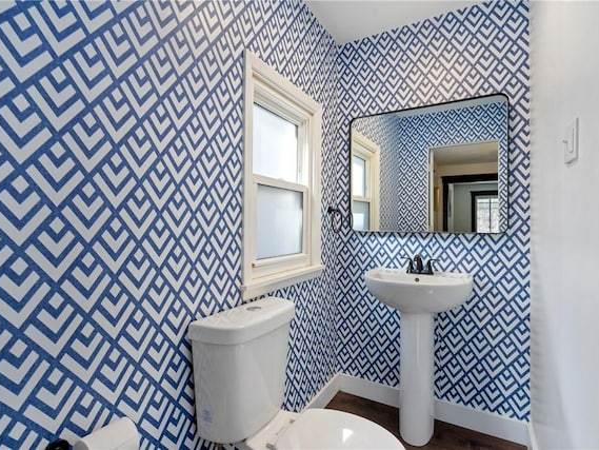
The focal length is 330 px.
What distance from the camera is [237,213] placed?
1361 millimetres

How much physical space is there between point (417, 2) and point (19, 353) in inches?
90.8

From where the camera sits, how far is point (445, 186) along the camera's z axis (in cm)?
196

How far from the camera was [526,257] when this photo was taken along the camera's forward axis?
1710 millimetres

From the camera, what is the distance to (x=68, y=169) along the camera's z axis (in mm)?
820

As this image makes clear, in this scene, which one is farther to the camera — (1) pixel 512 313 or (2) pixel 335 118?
(2) pixel 335 118

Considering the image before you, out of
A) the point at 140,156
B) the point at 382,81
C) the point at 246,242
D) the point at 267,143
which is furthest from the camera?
the point at 382,81

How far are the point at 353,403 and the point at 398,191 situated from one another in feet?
4.65

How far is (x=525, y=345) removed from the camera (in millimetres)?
1715

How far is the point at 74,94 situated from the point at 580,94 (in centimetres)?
130

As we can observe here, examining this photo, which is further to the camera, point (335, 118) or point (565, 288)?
point (335, 118)

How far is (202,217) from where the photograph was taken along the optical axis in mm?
1194

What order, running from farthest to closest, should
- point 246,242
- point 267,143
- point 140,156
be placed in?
point 267,143
point 246,242
point 140,156

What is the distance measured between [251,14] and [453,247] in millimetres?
1622

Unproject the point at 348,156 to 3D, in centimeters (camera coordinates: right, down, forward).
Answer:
(35, -48, 227)

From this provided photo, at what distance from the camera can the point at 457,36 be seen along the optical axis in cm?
190

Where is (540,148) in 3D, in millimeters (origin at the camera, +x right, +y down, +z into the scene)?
(1075, -342, 1410)

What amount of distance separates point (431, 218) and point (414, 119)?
25.3 inches

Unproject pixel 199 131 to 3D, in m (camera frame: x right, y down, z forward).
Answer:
(-0.36, -0.34, 1.18)

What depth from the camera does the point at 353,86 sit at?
2.25 m

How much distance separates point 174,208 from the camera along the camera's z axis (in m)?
1.09

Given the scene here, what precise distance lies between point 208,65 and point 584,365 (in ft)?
4.83
